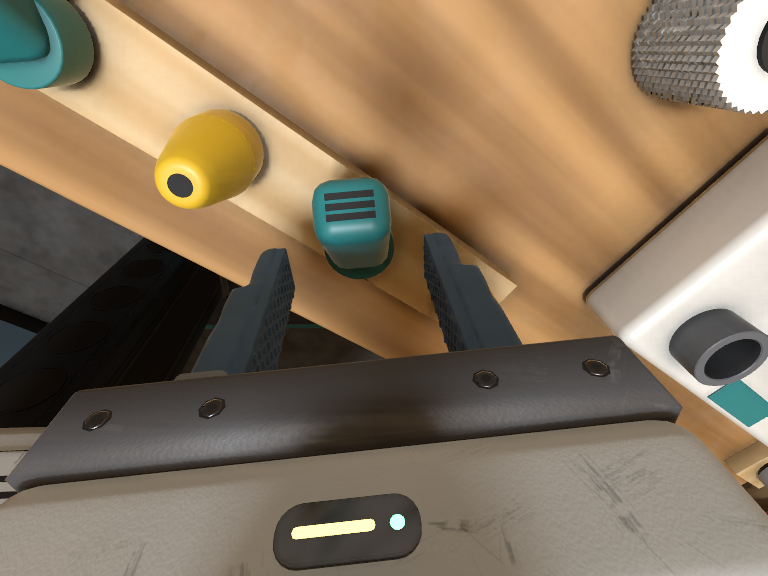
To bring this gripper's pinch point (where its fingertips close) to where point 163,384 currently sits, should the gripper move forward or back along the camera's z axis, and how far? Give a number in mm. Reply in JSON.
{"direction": "back", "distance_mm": 87}

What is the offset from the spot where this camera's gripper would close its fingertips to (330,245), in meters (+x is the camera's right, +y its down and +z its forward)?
(-0.009, -0.005, -0.016)

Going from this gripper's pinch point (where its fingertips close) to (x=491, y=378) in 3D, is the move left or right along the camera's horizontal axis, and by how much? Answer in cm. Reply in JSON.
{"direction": "right", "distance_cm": 3.1}

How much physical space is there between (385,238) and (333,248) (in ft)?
0.068

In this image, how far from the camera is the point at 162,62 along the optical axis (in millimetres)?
175

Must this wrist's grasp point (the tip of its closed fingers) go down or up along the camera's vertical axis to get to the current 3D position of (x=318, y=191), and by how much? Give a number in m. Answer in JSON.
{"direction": "up", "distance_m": 0.025}

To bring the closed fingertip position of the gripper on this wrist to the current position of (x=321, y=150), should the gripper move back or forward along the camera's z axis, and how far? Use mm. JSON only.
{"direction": "forward", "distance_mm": 37}

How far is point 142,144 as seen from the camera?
7.58 inches

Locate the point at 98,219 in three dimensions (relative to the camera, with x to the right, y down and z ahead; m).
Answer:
(-0.765, -0.184, 1.034)

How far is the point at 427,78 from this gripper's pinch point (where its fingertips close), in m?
0.109

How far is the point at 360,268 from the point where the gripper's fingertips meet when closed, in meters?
0.045

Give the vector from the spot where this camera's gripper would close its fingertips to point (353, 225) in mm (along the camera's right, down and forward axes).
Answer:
(0, -12, -23)

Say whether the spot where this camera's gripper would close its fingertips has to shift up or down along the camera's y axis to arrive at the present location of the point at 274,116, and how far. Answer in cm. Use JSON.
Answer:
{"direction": "up", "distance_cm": 7.4}

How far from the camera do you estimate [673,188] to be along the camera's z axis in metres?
0.242

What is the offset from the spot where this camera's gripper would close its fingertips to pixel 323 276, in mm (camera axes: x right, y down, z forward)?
(-29, 3, 94)

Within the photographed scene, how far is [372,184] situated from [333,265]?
0.237 ft

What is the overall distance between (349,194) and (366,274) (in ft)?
0.246

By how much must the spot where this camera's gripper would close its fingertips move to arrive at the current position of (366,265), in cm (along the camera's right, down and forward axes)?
(0.2, 0.0, 3.3)

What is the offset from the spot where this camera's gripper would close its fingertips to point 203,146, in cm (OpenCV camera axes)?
(-5.8, -4.3, -1.6)

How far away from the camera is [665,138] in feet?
0.737
